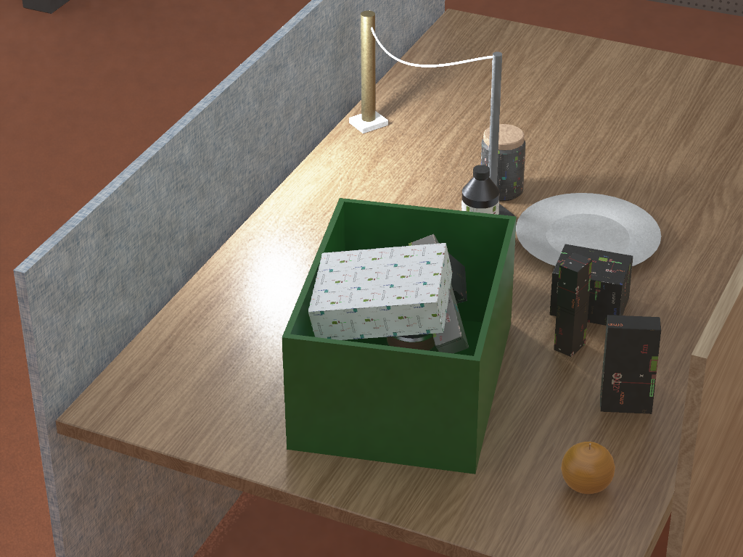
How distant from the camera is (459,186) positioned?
3.385 meters

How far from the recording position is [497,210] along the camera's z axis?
3171mm

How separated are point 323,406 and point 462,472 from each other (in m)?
0.238

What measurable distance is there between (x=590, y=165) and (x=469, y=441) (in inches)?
37.74

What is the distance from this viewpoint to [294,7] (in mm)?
5478

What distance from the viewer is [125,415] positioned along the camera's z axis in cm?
281.4

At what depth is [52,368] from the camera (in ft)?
9.129

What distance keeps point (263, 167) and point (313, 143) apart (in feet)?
0.725

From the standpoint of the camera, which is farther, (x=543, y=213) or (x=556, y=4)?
(x=556, y=4)

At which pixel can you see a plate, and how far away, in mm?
(587,226), 3257 mm

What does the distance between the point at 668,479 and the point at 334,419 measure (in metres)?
0.521

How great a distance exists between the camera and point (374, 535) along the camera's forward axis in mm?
3512

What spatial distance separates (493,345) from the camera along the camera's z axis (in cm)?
274.0

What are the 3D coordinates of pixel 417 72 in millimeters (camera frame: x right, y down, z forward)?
(99, -446, 3768)

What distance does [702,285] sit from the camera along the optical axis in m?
3.106

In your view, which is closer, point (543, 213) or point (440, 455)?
point (440, 455)

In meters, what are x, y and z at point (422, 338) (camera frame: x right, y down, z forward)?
(0.086, 0.100, 2.920)

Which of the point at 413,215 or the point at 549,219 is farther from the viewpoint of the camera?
the point at 549,219
